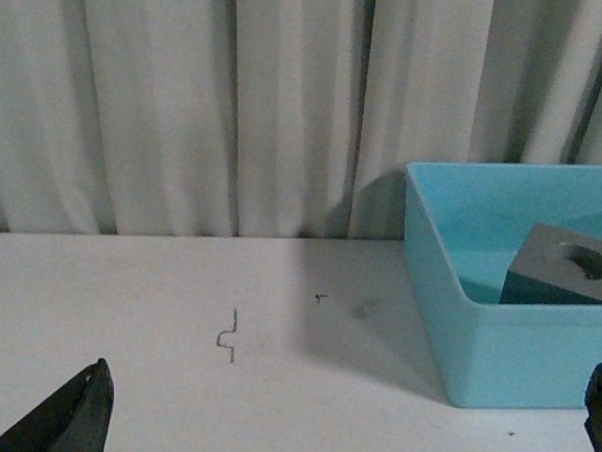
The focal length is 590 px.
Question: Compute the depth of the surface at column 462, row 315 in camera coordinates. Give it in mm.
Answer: approx. 406 mm

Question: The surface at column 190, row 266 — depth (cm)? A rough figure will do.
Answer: approx. 59 cm

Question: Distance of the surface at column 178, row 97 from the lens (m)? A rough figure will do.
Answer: approx. 0.55 m

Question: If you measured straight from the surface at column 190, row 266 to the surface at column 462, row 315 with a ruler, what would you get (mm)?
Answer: approx. 294 mm

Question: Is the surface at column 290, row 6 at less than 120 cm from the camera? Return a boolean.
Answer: true

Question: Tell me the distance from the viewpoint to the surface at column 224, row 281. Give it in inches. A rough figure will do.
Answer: approx. 23 in

